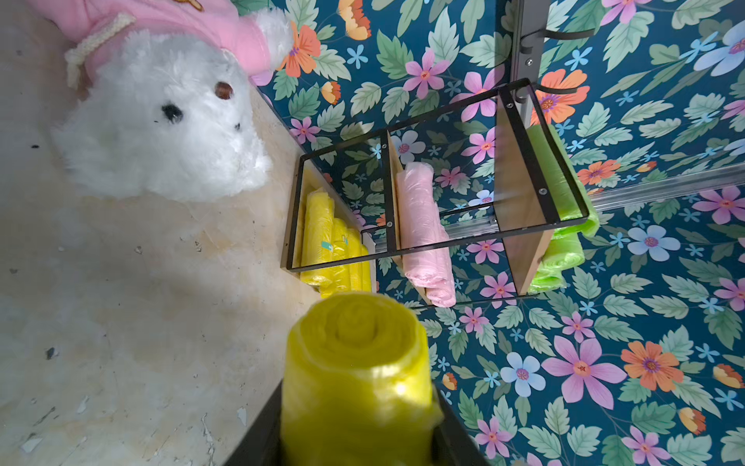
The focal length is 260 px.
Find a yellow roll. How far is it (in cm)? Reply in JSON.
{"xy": [361, 410], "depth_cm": 6.1}
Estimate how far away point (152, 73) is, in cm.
17.5
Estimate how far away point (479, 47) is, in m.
0.406
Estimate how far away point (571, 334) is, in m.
0.627
